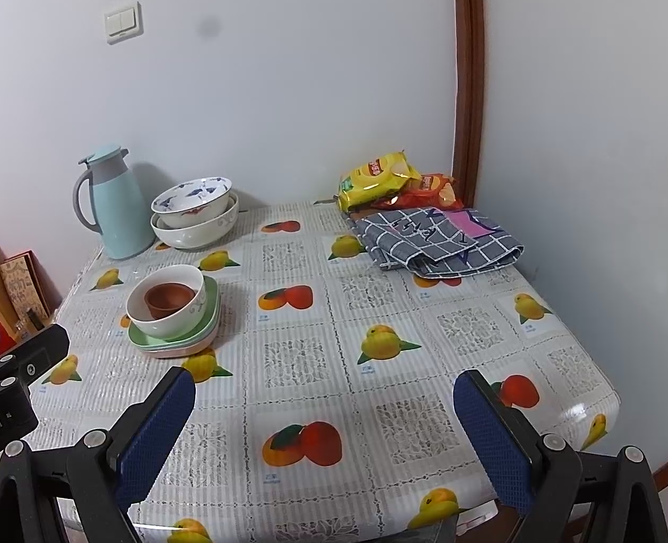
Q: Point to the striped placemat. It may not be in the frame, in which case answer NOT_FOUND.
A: NOT_FOUND
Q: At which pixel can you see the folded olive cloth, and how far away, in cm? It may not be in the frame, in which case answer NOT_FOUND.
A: NOT_FOUND
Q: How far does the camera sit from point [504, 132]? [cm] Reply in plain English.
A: 64.0 cm.
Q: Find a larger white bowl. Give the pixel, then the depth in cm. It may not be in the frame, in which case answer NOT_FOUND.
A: [194, 229], 56.8 cm
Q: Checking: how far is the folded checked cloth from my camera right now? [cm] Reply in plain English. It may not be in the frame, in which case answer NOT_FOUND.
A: 56.6 cm, roughly.
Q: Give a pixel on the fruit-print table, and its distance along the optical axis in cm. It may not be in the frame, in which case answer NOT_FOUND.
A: [372, 322], 45.1 cm
